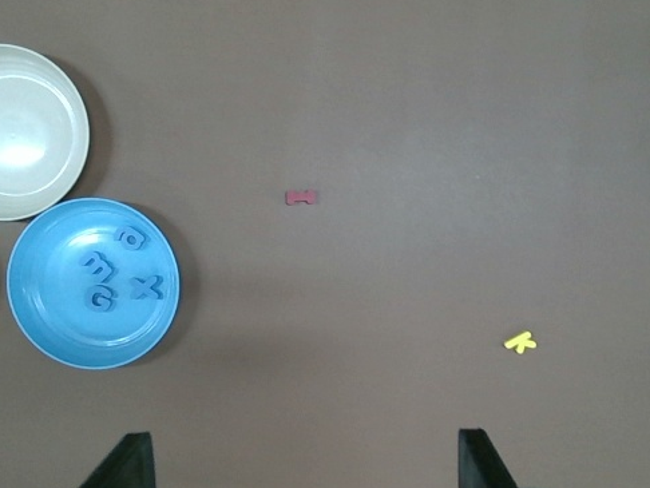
### How far from the camera would you say the blue plate at <58, 329> is?
61.6 centimetres.

### Distance from camera to the spot at <51, 194>: does it exceed 30 centimetres? Reply YES or NO.
YES

### Compare the spot at <468, 459> with the spot at <510, 412>: which one is closer to the camera?
The spot at <468, 459>.

### What depth would a depth sensor at the camera report for the spot at <290, 471>?
About 62.7 centimetres.

### Tell me if the spot at <195, 383> is beyond 160 centimetres from the camera. Reply YES or NO.
NO

